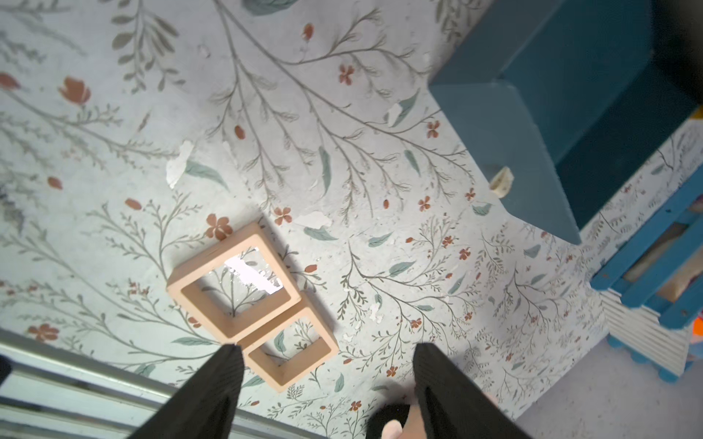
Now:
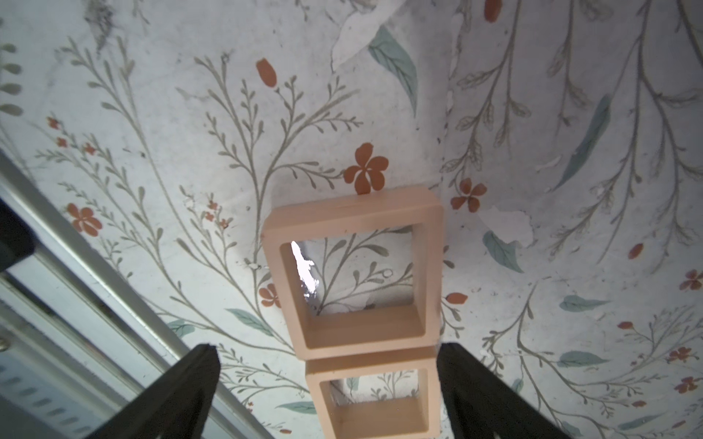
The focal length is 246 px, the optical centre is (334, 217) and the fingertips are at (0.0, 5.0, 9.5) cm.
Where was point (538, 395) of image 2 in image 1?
[393, 298]
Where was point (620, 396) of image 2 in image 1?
[436, 276]
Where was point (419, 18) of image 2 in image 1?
[205, 150]
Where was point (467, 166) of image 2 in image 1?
[272, 202]
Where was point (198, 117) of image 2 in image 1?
[101, 241]
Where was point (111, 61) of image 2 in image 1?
[30, 234]
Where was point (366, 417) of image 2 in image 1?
[296, 363]
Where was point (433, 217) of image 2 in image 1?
[259, 239]
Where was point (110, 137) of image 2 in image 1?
[45, 275]
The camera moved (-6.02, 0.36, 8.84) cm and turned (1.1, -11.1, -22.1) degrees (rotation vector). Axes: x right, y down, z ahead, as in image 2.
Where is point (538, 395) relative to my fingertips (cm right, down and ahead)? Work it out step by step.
In image 1: (393, 298)
Lens distortion: small
Corrected for the turn = (393, 298) rotated by (-1.1, 11.1, 22.1) degrees = (407, 335)
Parallax in x = 407 − 538 = -131 px
Pixels from centre = 407 − 334 = 73 px
Depth = (focal length × move right − pixels from centre × move ahead) / parallax = (246 × (-6.02) − 73 × 8.84) / (-131) = (-1480.92 − 645.32) / (-131) = -2126.24 / (-131) = 16.2 cm
Right of the camera ≈ 13.6 cm
Down from the camera ≈ 11.0 cm
From the fingertips = (right, down, depth) − fingertips = (13.6, 11.0, 16.2) − (0.0, 5.0, 9.5) = (13.6, 6.0, 6.7) cm
Between the fingers? no
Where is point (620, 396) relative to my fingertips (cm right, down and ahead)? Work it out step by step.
In image 1: (436, 276)
Lens distortion: small
Corrected for the turn = (436, 276) rotated by (-1.1, 11.1, 22.1) degrees = (462, 334)
Parallax in x = 462 − 620 = -158 px
Pixels from centre = 462 − 334 = 128 px
Depth = (focal length × move right − pixels from centre × move ahead) / parallax = (246 × (-6.02) − 128 × 8.84) / (-158) = (-1480.92 − 1131.52) / (-158) = -2612.44 / (-158) = 16.5 cm
Right of the camera ≈ 19.3 cm
Down from the camera ≈ 11.3 cm
From the fingertips = (right, down, depth) − fingertips = (19.3, 11.3, 16.5) − (0.0, 5.0, 9.5) = (19.3, 6.3, 7.0) cm
Between the fingers? no
